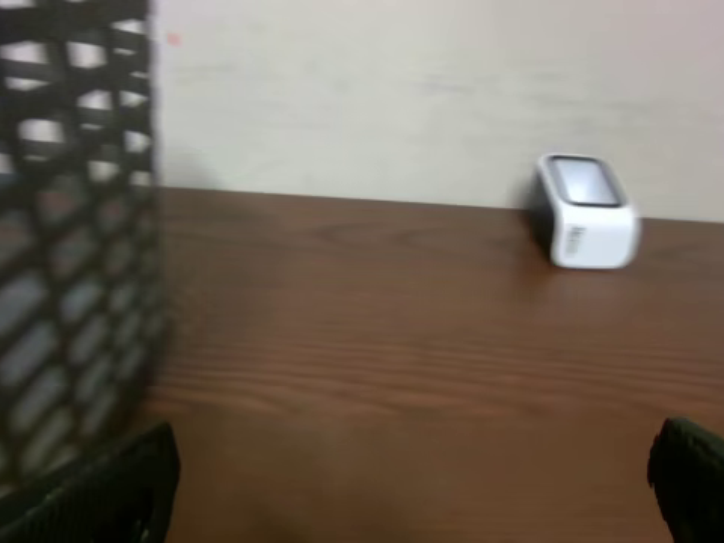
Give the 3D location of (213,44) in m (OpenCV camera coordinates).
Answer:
(-0.155, -0.239, 0.531)

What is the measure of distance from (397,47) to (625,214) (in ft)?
0.97

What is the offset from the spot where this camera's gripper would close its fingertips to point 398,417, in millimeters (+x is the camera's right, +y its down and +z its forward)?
(16, 60, 221)

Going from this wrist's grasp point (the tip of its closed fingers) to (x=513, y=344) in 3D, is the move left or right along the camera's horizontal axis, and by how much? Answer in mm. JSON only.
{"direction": "right", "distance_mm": 113}

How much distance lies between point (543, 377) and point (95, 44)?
0.33 metres

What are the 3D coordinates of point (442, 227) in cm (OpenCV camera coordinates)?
(9.4, -5.1, 55.8)

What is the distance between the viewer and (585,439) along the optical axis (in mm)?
306

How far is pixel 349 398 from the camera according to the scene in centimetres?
32.7

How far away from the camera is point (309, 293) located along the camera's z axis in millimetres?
429

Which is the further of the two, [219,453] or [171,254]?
[171,254]

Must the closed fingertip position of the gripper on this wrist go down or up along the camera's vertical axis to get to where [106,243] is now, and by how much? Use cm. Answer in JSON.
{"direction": "up", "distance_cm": 4.7}

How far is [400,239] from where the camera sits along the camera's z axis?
52.6cm

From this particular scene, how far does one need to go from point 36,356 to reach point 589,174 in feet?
1.61

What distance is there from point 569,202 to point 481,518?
319mm

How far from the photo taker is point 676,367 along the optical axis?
1.216ft

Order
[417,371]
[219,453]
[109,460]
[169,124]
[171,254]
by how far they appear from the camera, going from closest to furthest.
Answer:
[109,460]
[219,453]
[417,371]
[171,254]
[169,124]

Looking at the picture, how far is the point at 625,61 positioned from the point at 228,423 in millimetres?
541

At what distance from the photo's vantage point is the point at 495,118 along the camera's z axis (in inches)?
21.90

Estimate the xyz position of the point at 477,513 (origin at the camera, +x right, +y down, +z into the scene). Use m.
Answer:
(0.063, 0.132, 0.260)

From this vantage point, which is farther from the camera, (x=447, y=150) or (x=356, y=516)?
(x=447, y=150)

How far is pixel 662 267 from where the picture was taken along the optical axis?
50.7 cm

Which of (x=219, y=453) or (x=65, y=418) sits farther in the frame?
(x=219, y=453)

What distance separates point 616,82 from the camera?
52.9cm

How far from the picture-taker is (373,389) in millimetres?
334

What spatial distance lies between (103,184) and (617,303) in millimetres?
424

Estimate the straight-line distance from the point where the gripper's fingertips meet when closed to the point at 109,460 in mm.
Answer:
50

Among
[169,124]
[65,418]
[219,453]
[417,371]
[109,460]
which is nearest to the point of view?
[109,460]
